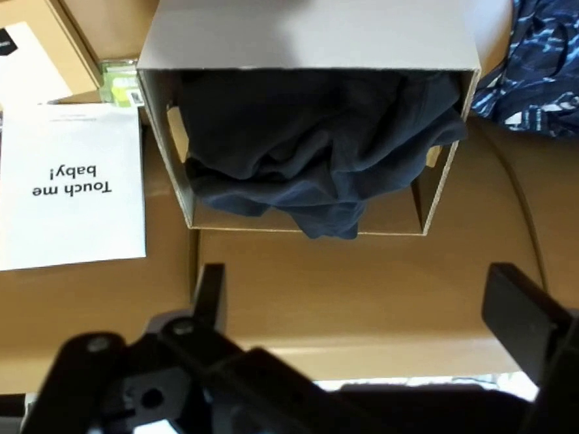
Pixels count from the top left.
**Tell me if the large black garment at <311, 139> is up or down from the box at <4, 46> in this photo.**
Down

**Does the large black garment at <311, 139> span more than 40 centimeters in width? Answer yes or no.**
No

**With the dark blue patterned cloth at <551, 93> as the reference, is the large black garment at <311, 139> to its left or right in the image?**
Left

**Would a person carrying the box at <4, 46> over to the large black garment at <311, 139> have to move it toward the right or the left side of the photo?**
Right

